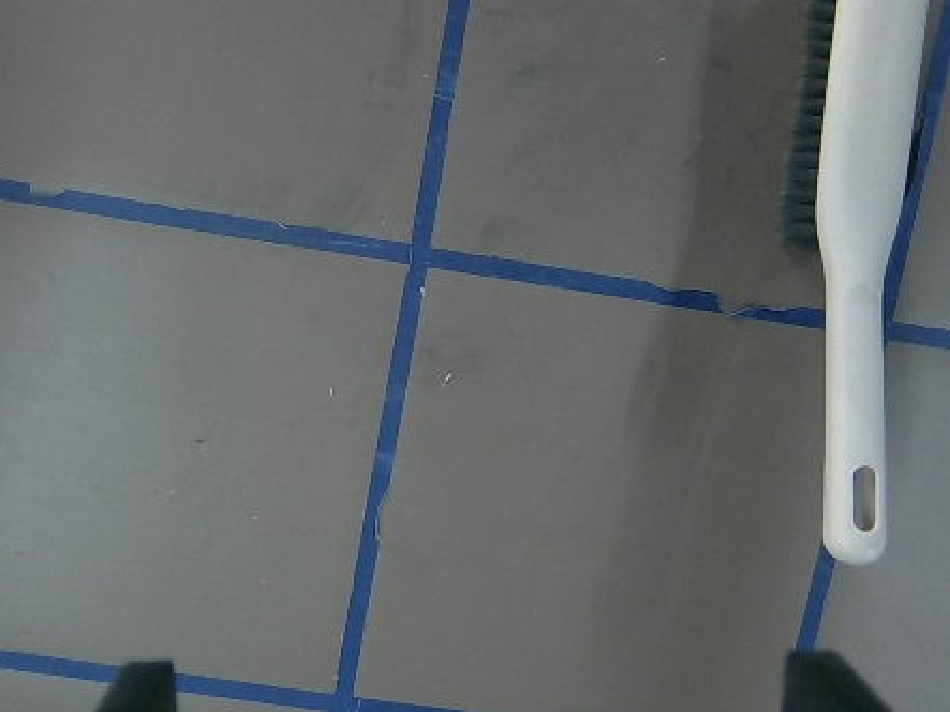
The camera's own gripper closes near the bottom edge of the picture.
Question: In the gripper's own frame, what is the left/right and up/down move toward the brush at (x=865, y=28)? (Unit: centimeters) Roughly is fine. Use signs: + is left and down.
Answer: (-19, -16)

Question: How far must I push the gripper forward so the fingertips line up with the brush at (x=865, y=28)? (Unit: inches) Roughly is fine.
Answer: 11

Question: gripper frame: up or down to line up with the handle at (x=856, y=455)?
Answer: down

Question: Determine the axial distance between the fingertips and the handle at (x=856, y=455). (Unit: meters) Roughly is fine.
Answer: 0.28

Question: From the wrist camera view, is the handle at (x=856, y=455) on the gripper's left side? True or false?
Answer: false

